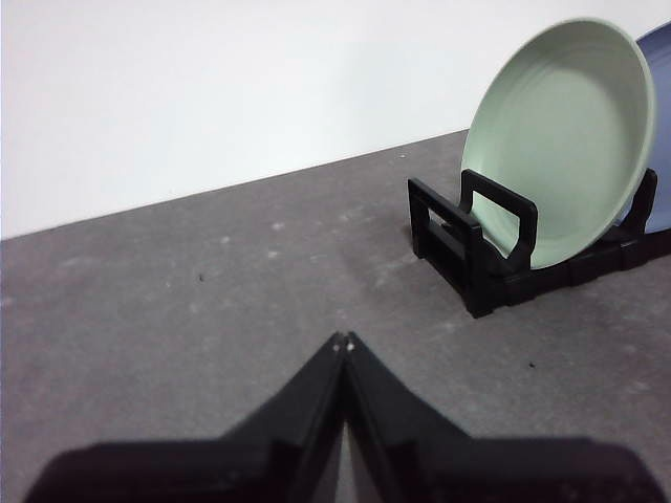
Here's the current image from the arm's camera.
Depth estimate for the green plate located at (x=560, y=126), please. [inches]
15.5in.
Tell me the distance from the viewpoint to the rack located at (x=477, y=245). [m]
0.339m.
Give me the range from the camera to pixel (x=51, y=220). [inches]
26.9in.
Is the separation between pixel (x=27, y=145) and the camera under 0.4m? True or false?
False.
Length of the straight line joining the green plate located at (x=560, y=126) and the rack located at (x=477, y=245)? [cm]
14.0cm.
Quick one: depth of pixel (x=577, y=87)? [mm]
382mm.
